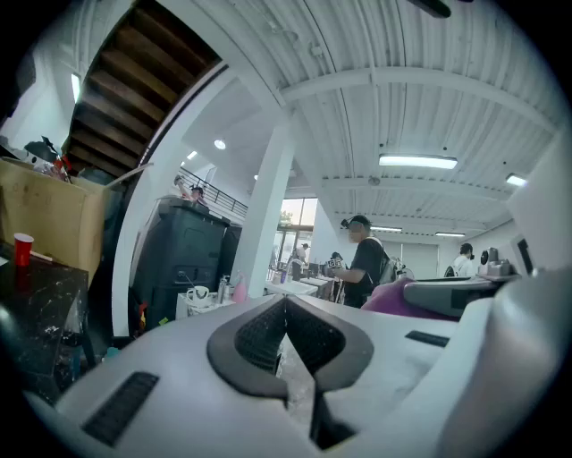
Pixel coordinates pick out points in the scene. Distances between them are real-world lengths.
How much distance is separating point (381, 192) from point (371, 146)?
4.718 feet

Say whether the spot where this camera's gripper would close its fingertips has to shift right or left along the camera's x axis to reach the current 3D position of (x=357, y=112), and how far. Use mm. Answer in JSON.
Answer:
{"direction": "right", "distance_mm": 872}

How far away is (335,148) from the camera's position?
6.309 feet

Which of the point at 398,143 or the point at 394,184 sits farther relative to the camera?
the point at 394,184

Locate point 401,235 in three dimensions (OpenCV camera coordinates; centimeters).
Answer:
(432.9, 22.9, 410.8)

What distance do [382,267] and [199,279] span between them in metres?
1.422

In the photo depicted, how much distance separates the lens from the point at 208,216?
3.049 ft

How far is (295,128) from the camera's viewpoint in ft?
4.830

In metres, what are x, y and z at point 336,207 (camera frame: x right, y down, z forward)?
(1.579, -0.662, 3.970)

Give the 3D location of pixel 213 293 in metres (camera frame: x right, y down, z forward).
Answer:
(-0.438, 0.393, 0.726)

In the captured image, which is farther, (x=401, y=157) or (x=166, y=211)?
(x=401, y=157)

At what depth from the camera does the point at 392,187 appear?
2.134 meters

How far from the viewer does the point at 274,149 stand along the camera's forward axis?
1.336 metres

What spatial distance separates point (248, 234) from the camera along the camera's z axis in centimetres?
115.4

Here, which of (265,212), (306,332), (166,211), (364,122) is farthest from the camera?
(364,122)

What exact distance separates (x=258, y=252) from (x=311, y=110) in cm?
182.2

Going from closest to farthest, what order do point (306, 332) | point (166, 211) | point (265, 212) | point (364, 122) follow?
point (306, 332), point (166, 211), point (265, 212), point (364, 122)

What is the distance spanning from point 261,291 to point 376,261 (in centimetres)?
98.7

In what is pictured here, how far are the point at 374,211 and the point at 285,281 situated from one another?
3488 mm

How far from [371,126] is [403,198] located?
2.162m

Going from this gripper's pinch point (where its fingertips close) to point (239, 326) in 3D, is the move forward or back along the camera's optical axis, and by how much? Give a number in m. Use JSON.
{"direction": "back", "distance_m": 0.050}

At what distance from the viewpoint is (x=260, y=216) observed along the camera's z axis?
3.759 ft

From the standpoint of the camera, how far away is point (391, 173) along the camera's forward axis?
2033 mm

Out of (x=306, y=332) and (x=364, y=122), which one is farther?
(x=364, y=122)

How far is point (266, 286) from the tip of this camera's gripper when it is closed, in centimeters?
144.5

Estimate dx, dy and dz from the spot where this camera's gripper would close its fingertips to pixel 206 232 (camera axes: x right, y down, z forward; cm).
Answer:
(-60.0, -3.4, 82.3)

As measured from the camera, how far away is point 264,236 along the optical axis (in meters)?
1.141
